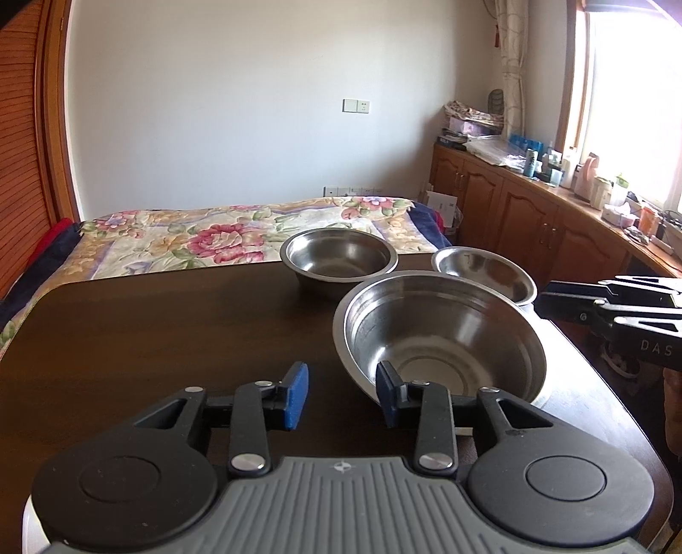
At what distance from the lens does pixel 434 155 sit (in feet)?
6.61

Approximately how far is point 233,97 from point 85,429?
75.55 inches

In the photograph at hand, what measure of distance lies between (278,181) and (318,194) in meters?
0.28

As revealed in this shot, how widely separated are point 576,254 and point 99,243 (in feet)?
5.95

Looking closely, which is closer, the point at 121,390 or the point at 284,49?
the point at 121,390

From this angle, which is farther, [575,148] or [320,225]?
[575,148]

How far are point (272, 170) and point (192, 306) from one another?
176.4 cm

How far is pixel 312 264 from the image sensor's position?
1.278 feet

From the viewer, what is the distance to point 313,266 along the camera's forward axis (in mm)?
390

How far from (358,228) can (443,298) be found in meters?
0.90

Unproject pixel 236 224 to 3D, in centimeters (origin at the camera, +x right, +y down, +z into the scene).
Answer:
(-40.1, -27.3, 112.0)

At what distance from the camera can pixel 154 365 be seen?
0.25 meters

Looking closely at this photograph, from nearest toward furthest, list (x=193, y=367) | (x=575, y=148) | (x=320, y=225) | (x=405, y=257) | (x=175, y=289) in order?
(x=193, y=367), (x=175, y=289), (x=405, y=257), (x=320, y=225), (x=575, y=148)

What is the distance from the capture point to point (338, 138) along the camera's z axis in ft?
6.03

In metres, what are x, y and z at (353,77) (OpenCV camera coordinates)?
(0.055, -1.355, 1.618)

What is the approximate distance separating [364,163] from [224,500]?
213.7cm

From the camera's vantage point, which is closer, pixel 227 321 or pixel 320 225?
pixel 227 321

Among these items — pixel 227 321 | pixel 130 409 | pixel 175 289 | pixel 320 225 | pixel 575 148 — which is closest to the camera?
pixel 130 409

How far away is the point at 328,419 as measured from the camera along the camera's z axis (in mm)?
226

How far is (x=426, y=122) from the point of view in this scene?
187.2cm

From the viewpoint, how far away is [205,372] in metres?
0.25

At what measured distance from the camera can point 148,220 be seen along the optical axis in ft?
3.56

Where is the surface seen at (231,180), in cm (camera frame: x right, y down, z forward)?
(-71.2, -73.9, 183.0)
